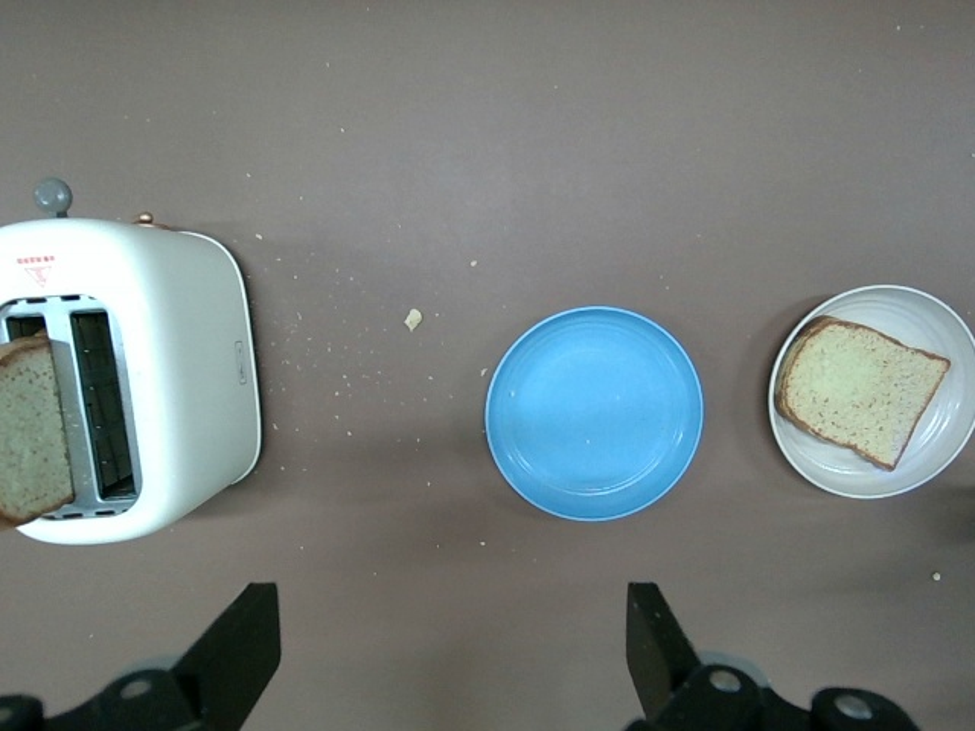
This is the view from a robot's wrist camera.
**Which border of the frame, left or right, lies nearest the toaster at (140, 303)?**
left

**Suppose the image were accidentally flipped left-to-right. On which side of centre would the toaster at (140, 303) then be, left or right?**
right

